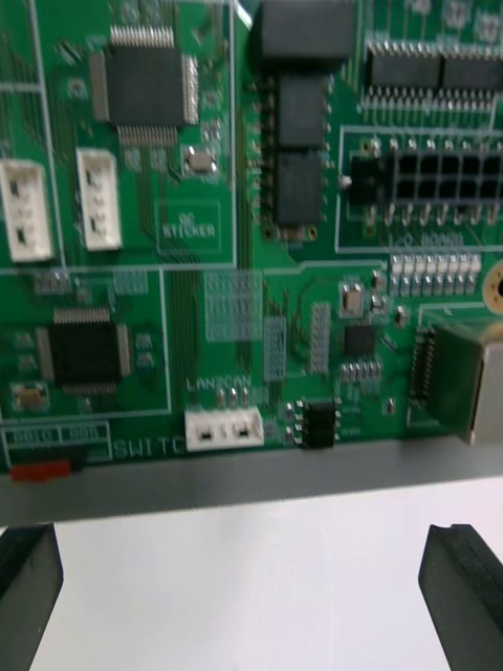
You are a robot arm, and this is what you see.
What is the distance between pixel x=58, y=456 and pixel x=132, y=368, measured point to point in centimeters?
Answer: 1.9 cm.
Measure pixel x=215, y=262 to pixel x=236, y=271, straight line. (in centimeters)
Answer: 0.3 cm.
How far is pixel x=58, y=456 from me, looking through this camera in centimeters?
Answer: 6.6 cm.
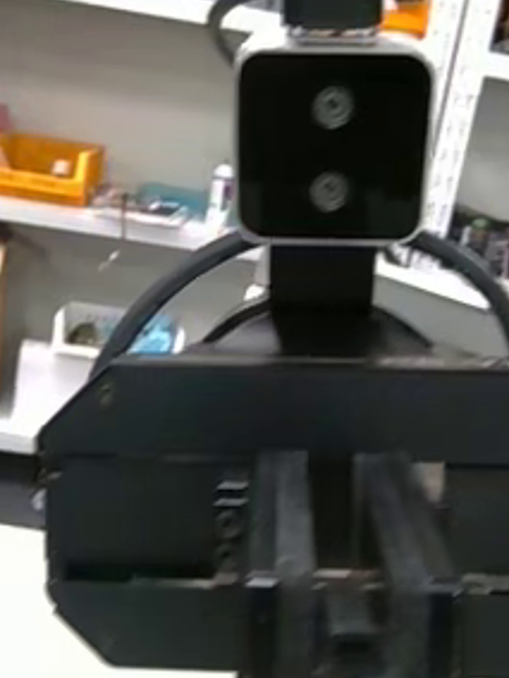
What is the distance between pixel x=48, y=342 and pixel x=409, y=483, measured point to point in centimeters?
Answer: 239.7 cm.
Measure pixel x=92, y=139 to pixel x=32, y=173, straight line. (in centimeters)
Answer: 20.2 cm.
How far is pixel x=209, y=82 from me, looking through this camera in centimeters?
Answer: 250.0 cm.
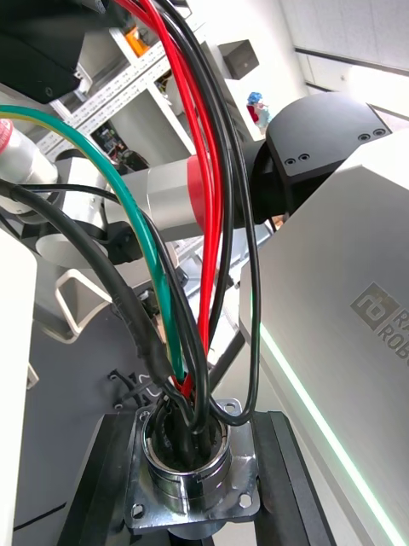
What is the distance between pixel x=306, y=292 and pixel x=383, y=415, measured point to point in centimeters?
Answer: 7.2 cm.
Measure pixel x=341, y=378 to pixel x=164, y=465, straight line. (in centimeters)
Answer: 10.3 cm.
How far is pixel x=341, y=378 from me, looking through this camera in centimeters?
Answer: 15.7 cm.
